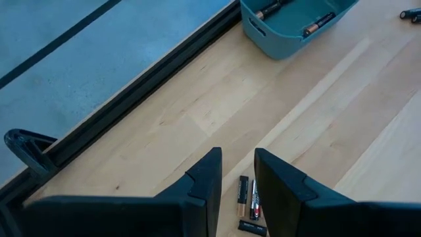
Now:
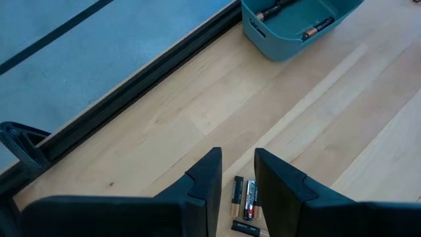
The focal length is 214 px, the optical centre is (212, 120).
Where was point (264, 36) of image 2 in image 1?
[265, 35]
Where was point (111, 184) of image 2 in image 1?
[117, 187]
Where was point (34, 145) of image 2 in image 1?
[41, 151]
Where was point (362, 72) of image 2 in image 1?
[366, 67]
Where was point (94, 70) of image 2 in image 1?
[98, 75]
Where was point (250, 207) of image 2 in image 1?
[257, 207]
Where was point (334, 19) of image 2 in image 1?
[335, 14]
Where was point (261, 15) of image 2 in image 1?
[260, 14]
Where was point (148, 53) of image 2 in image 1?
[151, 56]
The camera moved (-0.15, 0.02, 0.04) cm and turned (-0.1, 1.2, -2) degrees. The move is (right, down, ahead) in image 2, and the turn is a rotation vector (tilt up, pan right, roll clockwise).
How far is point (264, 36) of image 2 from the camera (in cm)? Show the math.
Match in image 1: (265, 35)
Lens distortion: small
Corrected for the turn = (265, 35) rotated by (0.1, -1.2, 2) degrees = (263, 37)
Shift in x = 263 − 264 = -1 px, too small to triangulate
Depth by eye ≈ 26.1 cm
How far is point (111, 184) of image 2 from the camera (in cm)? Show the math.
Match in image 1: (117, 187)
Lens distortion: small
Corrected for the turn = (117, 187) rotated by (0.1, -1.2, 2) degrees = (109, 184)
Shift in x = 109 − 111 = -2 px, too small to triangulate
Depth by eye ≈ 25.0 cm
